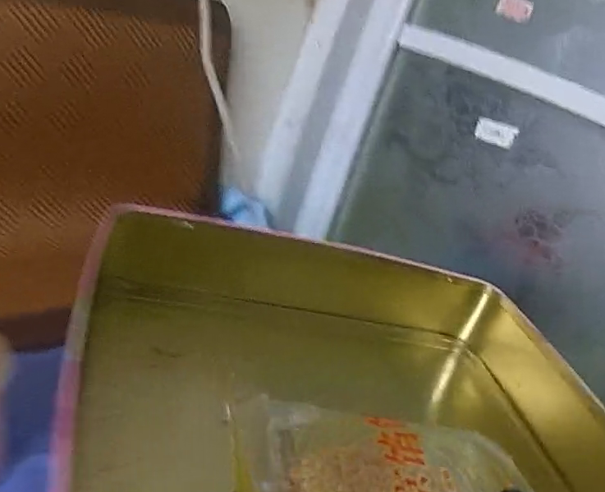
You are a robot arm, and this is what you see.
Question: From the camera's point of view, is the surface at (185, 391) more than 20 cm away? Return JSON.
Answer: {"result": true}

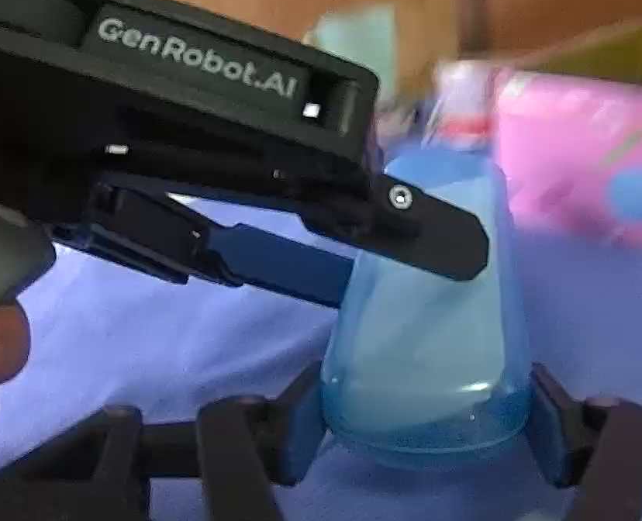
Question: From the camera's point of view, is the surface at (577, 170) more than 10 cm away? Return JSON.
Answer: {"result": true}

